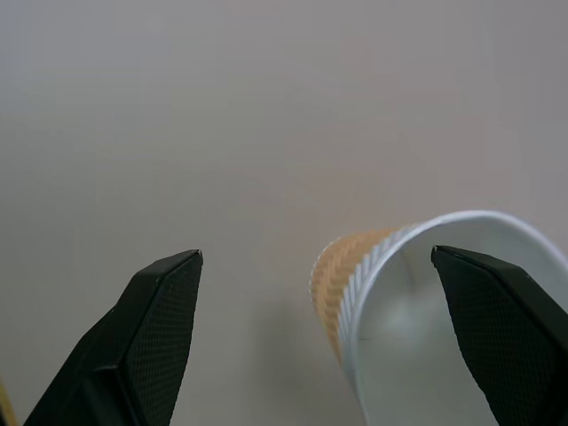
The distance between the lens and the spot at pixel (x=549, y=378) is 2.4 inches.
In this image, the spot at pixel (x=240, y=233) is behind the spot at pixel (x=161, y=408) by roughly 3.8 inches.
The camera sees the spot at pixel (x=202, y=144) at a depth of 6.4 inches.
The distance from the camera to the spot at pixel (x=196, y=281) is 3.8 inches.
